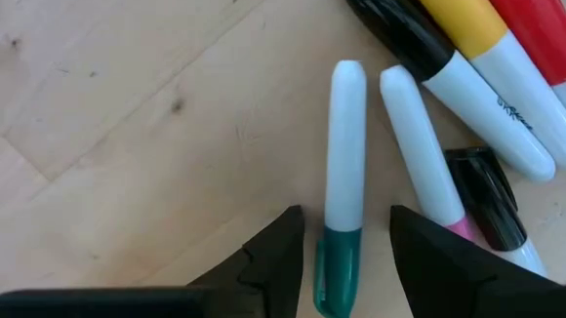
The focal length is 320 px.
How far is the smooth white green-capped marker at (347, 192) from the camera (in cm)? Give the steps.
Real size: about 1.1 cm
Endpoints: (326, 191), (363, 193)
Apparent size = sqrt((363 - 326)^2 + (193 - 191)^2) = 37 px
Depth = focal length * real size / apparent size = 320 * 1.1 / 37 = 9.5 cm
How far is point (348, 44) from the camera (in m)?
0.08
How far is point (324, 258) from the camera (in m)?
0.10
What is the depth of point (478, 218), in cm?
9.5
